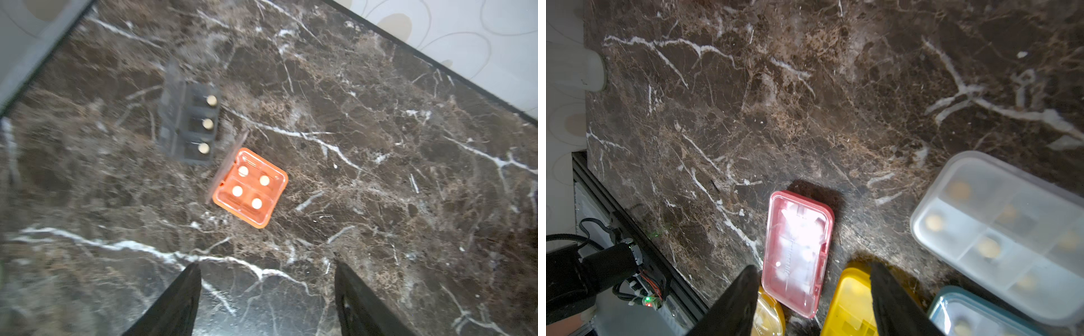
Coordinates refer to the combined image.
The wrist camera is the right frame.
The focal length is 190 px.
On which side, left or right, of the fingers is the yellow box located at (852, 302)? right
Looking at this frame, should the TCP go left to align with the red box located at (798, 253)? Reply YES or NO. YES.
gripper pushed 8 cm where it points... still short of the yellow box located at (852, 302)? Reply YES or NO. NO.
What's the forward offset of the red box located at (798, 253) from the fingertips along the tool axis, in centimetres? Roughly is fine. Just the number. 6
